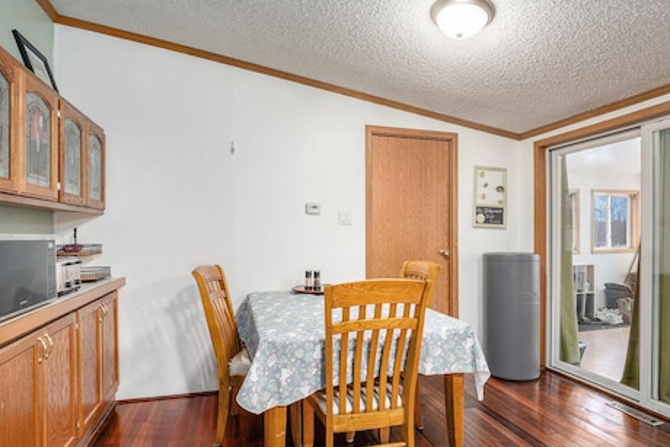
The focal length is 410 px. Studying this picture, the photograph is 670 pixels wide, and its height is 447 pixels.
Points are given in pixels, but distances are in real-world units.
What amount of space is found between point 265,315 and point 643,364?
8.37ft

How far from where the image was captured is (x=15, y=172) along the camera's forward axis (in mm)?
1708

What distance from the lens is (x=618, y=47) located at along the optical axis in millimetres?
2193

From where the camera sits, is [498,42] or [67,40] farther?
[67,40]

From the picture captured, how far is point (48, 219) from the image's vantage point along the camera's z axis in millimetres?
2741

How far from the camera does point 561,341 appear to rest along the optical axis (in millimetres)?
3488

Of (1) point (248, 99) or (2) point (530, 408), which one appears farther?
(1) point (248, 99)

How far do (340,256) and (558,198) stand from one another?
2.02m

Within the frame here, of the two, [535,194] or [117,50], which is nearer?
[117,50]

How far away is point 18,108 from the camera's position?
5.70 ft

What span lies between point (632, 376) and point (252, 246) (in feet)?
9.56

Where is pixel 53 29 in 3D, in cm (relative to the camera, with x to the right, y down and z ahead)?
(-191, -131, 285)

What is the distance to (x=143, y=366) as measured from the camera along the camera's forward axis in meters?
2.91

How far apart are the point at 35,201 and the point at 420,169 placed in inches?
108

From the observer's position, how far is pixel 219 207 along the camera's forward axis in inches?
122

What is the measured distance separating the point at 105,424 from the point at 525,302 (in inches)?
123

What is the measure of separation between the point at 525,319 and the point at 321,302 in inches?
70.6

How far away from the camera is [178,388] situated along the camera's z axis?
296 cm

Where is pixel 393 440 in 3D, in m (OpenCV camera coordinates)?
(0.34, 1.25, 2.30)

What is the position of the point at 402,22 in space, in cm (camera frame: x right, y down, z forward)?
(38, -111, 229)

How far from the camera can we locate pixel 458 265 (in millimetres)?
3593

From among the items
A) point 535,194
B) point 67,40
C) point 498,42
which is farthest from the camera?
point 535,194

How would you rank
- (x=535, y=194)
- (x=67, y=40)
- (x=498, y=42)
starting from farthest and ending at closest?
1. (x=535, y=194)
2. (x=67, y=40)
3. (x=498, y=42)
